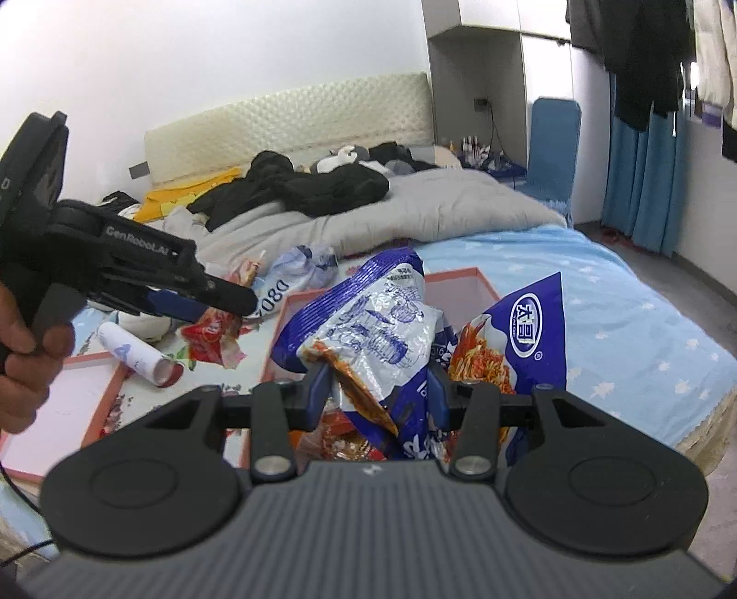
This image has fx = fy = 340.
If I'm looking through this camera, how far away is the surface at (447, 256)? Tell me briefly. Close to 0.778 m.
More than 1 m between the camera and the surface at (360, 78)? Yep
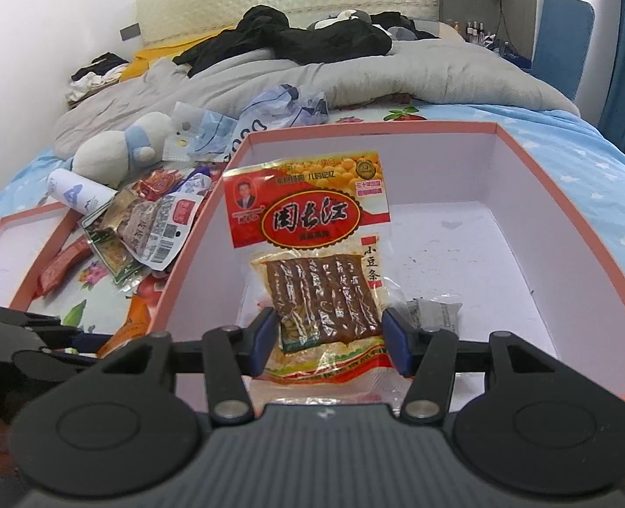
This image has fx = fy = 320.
If I'm looking through this camera, how far away is the surface at (306, 14)? Tell me briefly. Close to 1.439 m.
More than 0.19 m between the camera and the surface at (199, 249)? Yep
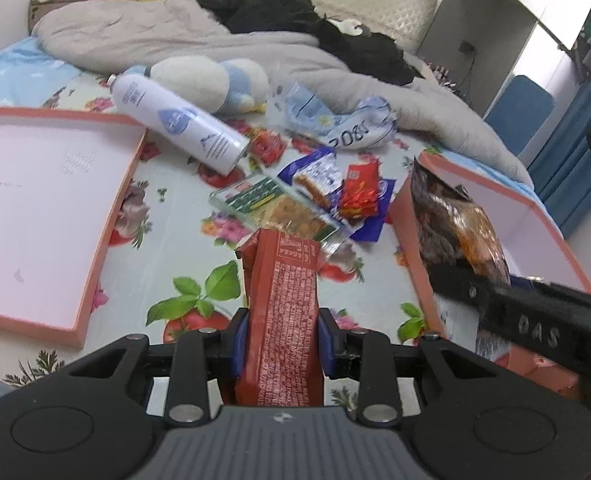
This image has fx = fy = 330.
If I'm looking through this camera, how far away is the surface at (86, 128)? Tell me briefly. Close to 0.399 m.
More than 1.5 m between the camera and the surface at (124, 28)? Nope
